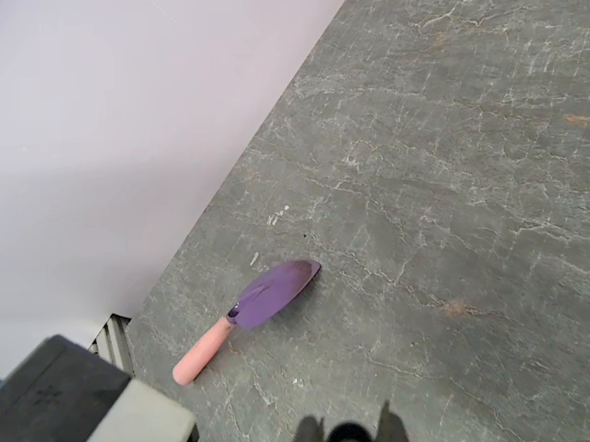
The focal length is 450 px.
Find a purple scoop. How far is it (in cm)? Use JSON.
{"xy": [269, 293], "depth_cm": 46.4}
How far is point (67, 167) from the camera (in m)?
0.58
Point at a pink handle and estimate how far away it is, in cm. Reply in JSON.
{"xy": [207, 346], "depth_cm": 49.2}
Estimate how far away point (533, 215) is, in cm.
34.6
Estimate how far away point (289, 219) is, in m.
0.53
